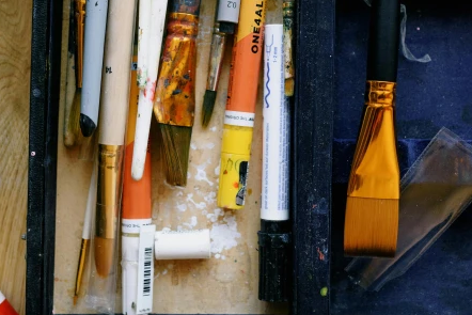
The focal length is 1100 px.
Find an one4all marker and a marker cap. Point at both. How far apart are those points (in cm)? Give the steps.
One4all marker: at (244, 78), depth ≈ 54.1 cm
Marker cap: at (183, 245), depth ≈ 54.3 cm
Offset across the image ≈ 8.8 cm
Depth offset = 54.3 - 54.1 = 0.2 cm
Straight-line distance = sqrt(offset across the image^2 + depth offset^2) = sqrt(8.8^2 + 0.2^2) = 8.8 cm
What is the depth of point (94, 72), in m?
0.525
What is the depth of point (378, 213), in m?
0.524
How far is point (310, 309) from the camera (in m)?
0.515
